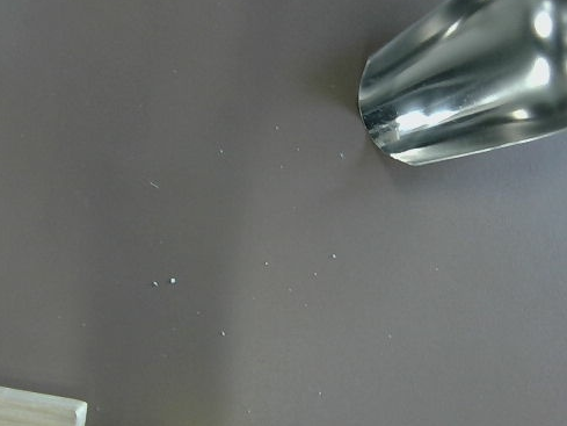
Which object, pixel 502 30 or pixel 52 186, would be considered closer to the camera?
pixel 502 30

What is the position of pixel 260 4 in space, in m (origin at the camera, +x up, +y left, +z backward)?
(0.131, 0.014, -0.333)

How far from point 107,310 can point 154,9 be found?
191 millimetres

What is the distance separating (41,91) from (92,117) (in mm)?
36

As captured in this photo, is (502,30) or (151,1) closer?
(502,30)

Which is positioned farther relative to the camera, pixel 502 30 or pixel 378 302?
pixel 378 302

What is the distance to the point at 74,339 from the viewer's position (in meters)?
0.344

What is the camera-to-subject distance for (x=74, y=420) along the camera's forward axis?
0.339m

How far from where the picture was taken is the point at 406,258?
33.9 centimetres

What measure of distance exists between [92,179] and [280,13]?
15.7 cm

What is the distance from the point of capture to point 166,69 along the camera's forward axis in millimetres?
336

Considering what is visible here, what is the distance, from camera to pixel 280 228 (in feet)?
1.113

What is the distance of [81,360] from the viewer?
13.56 inches

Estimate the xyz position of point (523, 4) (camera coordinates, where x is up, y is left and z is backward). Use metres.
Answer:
(0.119, -0.136, -0.301)

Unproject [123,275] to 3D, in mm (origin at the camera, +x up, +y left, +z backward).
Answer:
(-40, 101, -342)

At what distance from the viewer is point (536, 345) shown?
340 millimetres

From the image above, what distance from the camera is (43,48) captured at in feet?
1.102

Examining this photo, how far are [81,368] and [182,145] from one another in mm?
156

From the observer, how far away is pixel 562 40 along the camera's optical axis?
0.305m

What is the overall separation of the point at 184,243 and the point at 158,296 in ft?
0.125

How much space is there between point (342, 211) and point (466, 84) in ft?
0.347
